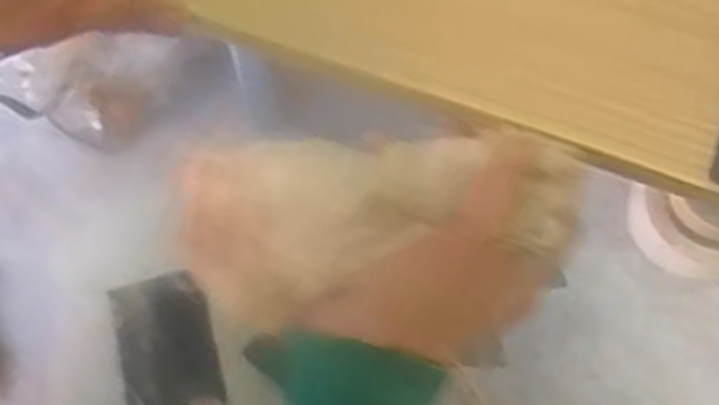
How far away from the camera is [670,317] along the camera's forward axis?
30.19 inches

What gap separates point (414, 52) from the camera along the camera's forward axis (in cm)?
44.6

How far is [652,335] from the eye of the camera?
767 mm

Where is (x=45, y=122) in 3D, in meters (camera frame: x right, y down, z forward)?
(-0.249, -0.063, 0.813)

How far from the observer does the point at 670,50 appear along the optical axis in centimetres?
44.0

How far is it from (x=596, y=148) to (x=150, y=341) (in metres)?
0.437

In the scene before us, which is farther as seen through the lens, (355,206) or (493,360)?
(493,360)

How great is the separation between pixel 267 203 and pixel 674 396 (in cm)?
43.6

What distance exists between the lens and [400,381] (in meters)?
0.387

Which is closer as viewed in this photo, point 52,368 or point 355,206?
point 355,206

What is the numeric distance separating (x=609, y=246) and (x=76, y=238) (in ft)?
1.347

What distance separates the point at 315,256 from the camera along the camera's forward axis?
17.00 inches

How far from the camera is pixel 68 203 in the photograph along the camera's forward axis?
0.805 metres

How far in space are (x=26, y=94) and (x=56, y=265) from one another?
0.143 metres

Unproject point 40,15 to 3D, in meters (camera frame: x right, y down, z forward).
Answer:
(-0.123, -0.072, 0.397)

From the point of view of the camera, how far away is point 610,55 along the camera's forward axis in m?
0.440

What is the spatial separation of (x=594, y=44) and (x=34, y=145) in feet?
1.688

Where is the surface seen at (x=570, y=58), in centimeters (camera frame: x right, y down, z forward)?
(9.1, -6.2, 44.1)

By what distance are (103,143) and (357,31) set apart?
0.416m

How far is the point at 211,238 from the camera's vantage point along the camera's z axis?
45.3cm

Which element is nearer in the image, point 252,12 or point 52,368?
point 252,12
